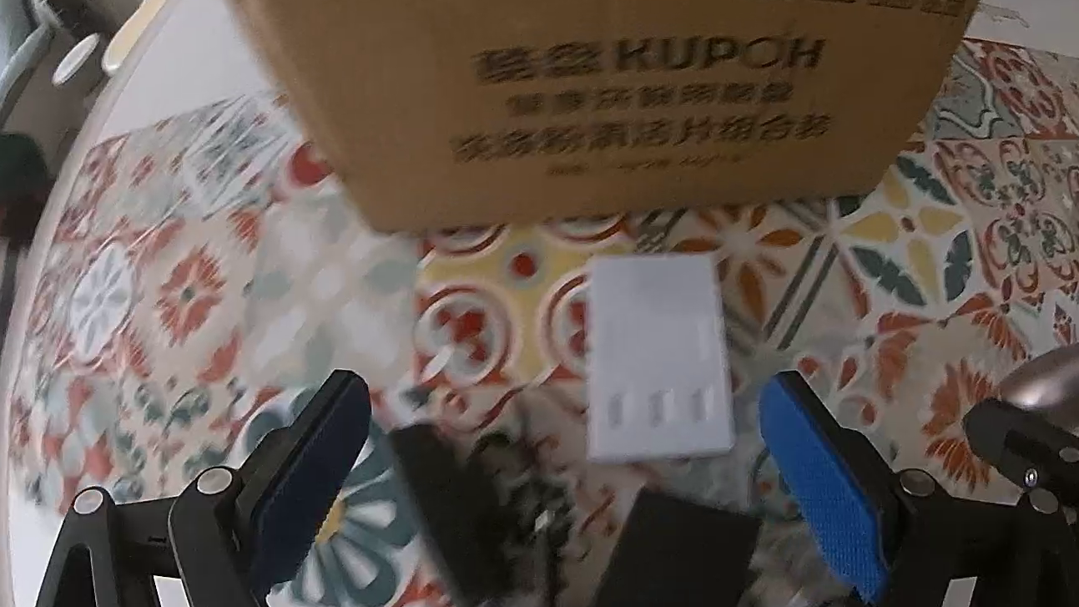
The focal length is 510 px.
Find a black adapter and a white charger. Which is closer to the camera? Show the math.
Black adapter: at (678, 561), depth ≈ 12.5 cm
White charger: at (657, 361), depth ≈ 17.1 cm
Depths: 12.5 < 17.1
Answer: black adapter
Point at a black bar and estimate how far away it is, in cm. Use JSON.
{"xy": [445, 511], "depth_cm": 14.0}
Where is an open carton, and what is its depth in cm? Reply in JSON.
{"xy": [612, 2], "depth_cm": 12.0}
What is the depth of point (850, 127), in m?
0.164
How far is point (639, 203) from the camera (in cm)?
20.4
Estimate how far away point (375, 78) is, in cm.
13.6
